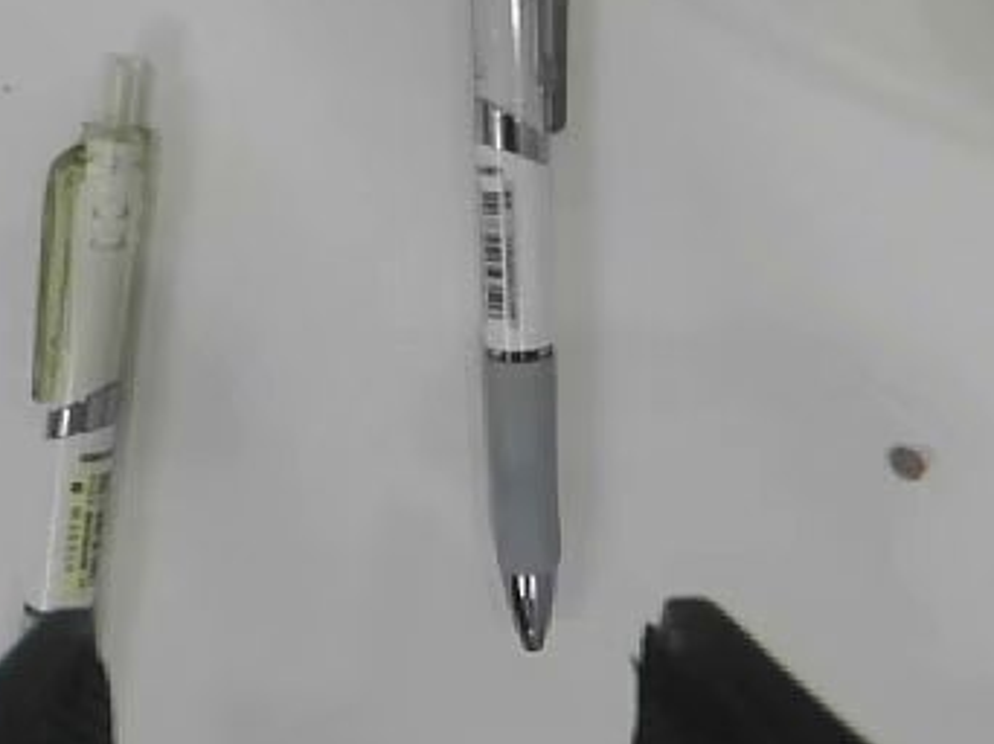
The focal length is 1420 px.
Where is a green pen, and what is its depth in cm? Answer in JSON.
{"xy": [88, 329], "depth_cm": 23.2}
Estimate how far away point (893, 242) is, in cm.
23.8
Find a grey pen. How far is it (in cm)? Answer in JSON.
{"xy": [507, 257], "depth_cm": 22.8}
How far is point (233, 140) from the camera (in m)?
0.233
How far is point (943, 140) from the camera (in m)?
0.233
